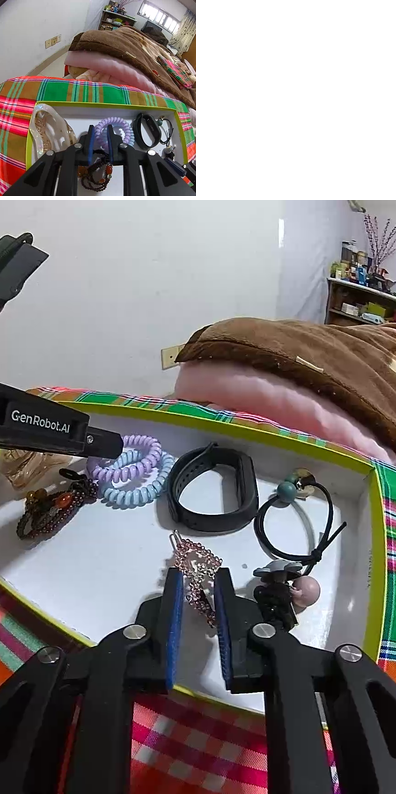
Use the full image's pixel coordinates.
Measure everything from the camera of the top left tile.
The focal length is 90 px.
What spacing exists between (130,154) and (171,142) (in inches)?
6.80

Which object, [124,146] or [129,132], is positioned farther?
[129,132]

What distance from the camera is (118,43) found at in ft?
0.979

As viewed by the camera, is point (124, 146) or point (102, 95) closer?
point (124, 146)

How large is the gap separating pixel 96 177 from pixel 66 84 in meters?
0.161

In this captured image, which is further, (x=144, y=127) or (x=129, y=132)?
(x=144, y=127)

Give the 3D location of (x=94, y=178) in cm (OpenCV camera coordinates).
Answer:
(-0.5, 10.5, 8.9)

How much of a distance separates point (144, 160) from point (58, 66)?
1099 millimetres

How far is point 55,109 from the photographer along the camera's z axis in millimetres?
122

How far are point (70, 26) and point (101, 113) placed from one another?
1.274 metres

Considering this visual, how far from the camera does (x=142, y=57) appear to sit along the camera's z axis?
1.130 feet

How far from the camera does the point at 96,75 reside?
0.329 metres

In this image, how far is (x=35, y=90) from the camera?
0.146m

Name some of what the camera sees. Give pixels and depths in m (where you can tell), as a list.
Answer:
- black wristband (146, 131): 0.150 m
- dark bead bracelet (97, 176)
- hair clip (48, 128): 0.116 m
- purple coil tie (116, 123)

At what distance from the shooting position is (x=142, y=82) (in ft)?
0.989

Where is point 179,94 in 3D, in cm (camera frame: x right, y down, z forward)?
(38.7, -2.4, 31.9)

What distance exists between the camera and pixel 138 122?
0.457ft

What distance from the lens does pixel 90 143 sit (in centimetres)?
8.0
